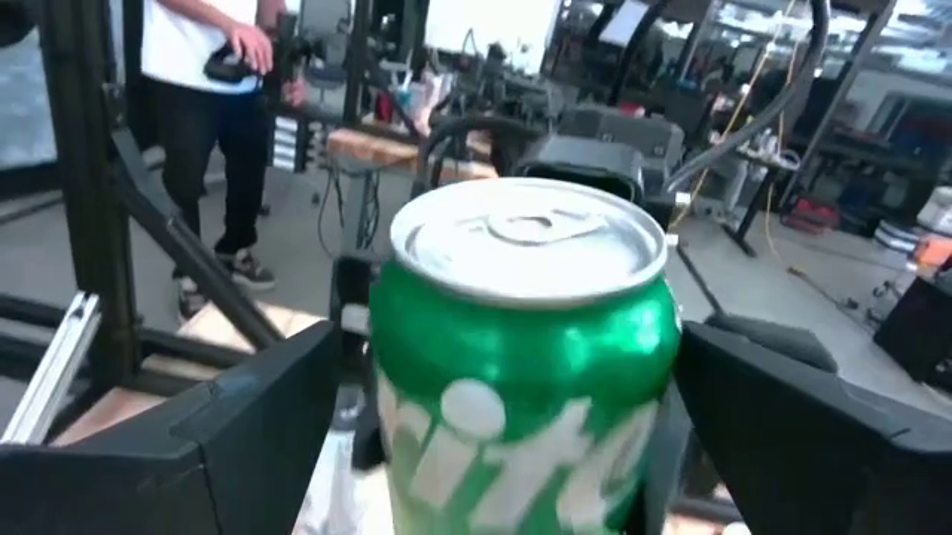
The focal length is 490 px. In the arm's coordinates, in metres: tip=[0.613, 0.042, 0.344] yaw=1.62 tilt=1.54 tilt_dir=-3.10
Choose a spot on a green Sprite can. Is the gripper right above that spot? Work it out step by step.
Green Sprite can: at (521, 372)
Where the gripper would land: (519, 345)
Gap right in the image ≈ -0.005 m
Gap up in the image ≈ -0.027 m
Image right, in the arm's axes = (cos(yaw), sin(yaw)) = (cos(1.62), sin(1.62)) = (-0.049, 0.999)
Image up, in the arm's axes = (-sin(yaw), cos(yaw)) = (-0.999, -0.049)
Move = gap right * image right + gap up * image up = -0.005 * (-0.049, 0.999) + (-0.027) * (-0.999, -0.049) = (0.027, -0.004) m
Goal = tip + move = (0.613, 0.042) + (0.027, -0.004) = (0.640, 0.038) m
Distance to move = sqrt(0.027^2 + (-0.004)^2) = 0.027 m
Lined up (within 0.02 m)? 0.027 >= 0.02, so no
